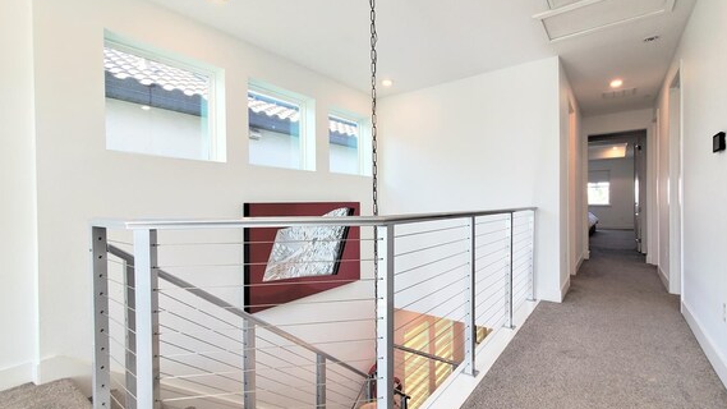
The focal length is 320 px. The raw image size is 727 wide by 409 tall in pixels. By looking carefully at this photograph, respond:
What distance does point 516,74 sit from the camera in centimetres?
322

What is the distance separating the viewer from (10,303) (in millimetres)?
1874

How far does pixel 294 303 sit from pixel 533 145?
2951 mm

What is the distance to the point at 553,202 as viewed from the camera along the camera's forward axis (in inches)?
119

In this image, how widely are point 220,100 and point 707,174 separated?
3.62 metres

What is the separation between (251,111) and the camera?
3.14 metres

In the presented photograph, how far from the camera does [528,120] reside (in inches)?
125

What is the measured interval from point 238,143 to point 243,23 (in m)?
0.99

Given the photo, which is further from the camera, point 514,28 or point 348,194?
point 348,194

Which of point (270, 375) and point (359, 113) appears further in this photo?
point (359, 113)

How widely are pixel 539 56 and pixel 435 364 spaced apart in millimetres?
4019

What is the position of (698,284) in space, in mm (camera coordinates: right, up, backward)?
(2355, -557, -2116)

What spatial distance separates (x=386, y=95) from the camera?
169 inches

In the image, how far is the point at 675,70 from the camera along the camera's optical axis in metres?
2.75

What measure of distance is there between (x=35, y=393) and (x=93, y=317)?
3.65 ft

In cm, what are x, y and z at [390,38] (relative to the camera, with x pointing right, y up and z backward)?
(25, 147, -274)

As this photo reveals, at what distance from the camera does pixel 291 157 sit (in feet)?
11.6

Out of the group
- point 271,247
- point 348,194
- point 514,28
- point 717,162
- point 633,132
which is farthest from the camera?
point 633,132

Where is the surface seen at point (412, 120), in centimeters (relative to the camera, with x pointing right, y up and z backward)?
(66, 112, -413)

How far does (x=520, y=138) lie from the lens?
3246 mm

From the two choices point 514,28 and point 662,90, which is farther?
point 662,90

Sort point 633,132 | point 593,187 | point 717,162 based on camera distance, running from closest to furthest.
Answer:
point 717,162 < point 633,132 < point 593,187

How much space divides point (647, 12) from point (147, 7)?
3686mm
